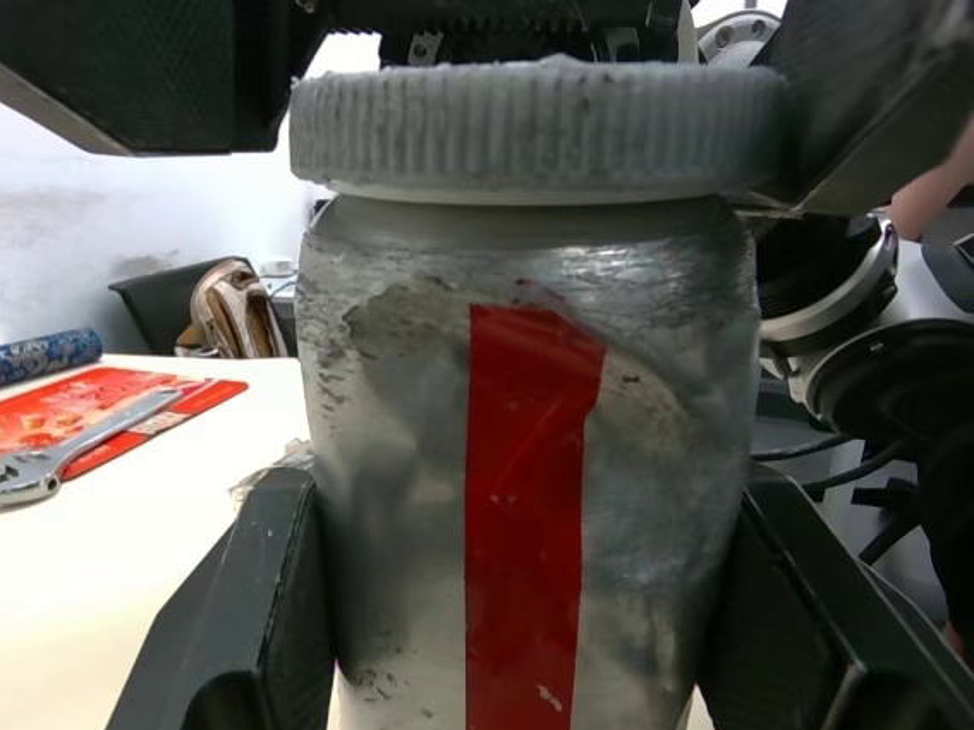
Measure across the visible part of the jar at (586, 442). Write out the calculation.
Actual size ≈ 4.5 cm
Opposite edges: (313, 442), (749, 442)
Size in the image = 749 - 313 = 436 px
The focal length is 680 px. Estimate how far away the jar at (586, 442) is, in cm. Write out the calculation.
Distance from the camera = focal length * actual size / size in the image = 680 * 4.5 / 436 = 7.0 cm
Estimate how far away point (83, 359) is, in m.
0.840
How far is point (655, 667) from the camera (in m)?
0.073
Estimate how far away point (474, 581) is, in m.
0.068
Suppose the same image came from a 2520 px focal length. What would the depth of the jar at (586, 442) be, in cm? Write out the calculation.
Distance from the camera = focal length * actual size / size in the image = 2520 * 4.5 / 436 = 26.0 cm
